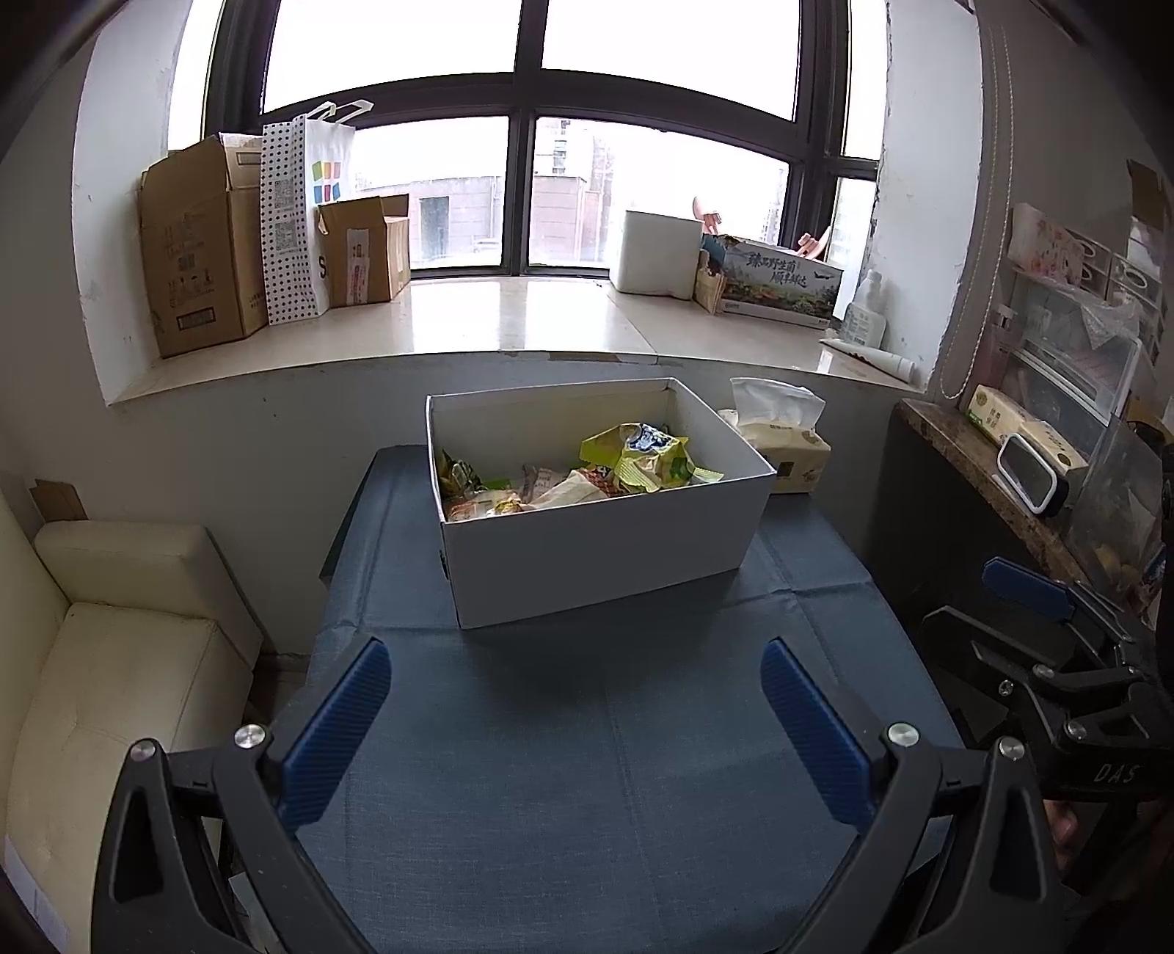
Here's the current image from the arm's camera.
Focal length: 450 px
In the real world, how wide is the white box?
It's about 31.4 centimetres across.
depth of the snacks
Estimated at 40.0 centimetres.
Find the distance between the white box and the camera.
The depth is 34.9 centimetres.
